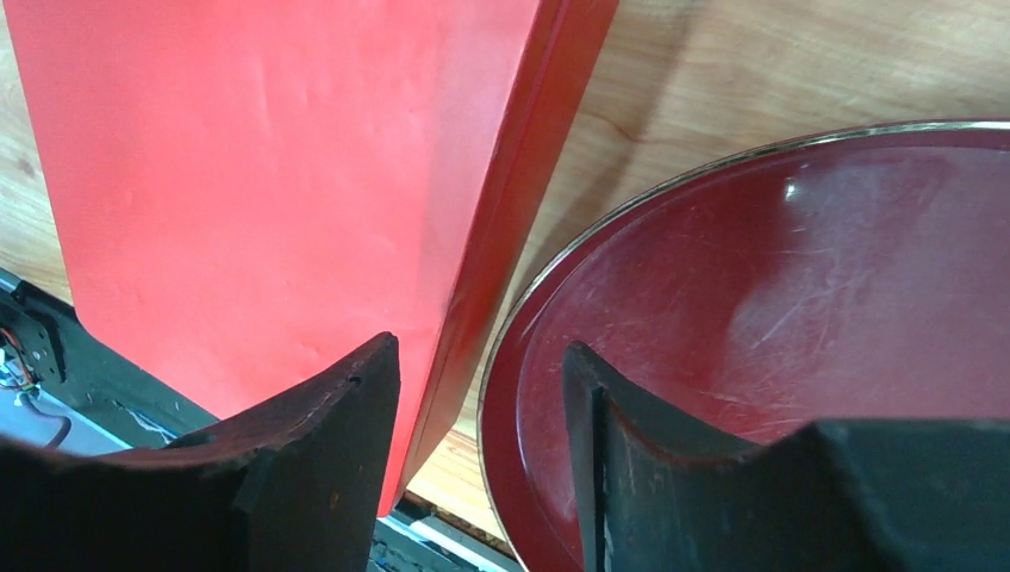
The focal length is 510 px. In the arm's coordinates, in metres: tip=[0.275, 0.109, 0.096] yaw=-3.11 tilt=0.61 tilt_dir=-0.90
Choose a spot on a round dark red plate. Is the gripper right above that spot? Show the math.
Round dark red plate: at (787, 288)
Spot straight below the gripper: (539, 280)
Error right in the image ≈ 0.087 m
Error up in the image ≈ -0.002 m
Image right, in the arm's axes = (cos(yaw), sin(yaw)) = (cos(-3.11), sin(-3.11)) = (-1.000, -0.032)
Image up, in the arm's axes = (-sin(yaw), cos(yaw)) = (0.032, -1.000)
Move = error right × image right + error up × image up = 0.087 × (-1.000, -0.032) + (-0.002) × (0.032, -1.000) = (-0.087, -0.001) m
Goal = tip + move = (0.275, 0.109) + (-0.087, -0.001) = (0.188, 0.108) m
Distance to move = √((-0.087)² + (-0.001)²) = 0.087 m
Lined up (within 0.02 m)? 0.087 ≥ 0.02, so no
